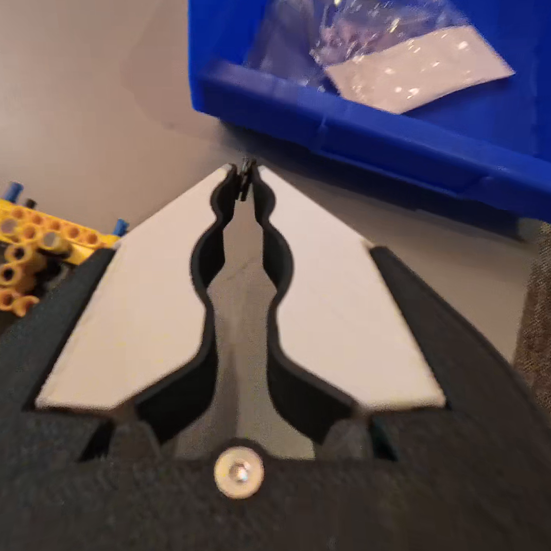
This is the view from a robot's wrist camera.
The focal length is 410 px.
What's farther from the viewpoint: the spot at pixel (322, 243) or the spot at pixel (285, 95)? spot at pixel (285, 95)
Quick one: depth of the spot at pixel (39, 285) (cm)? Digits only. 15.8
farther from camera: the spot at pixel (37, 176) or the spot at pixel (510, 391)? spot at pixel (37, 176)
What's the distance from my viewpoint to the spot at pixel (39, 275) (cm)? Digits only. 15.8
What is the Euclidean distance between the spot at pixel (285, 95) and the spot at pixel (39, 285) (cm)? Digits only. 12.8
How far away does the spot at pixel (201, 319) sit from the point where this was shot (cm)? Digits only. 8.0
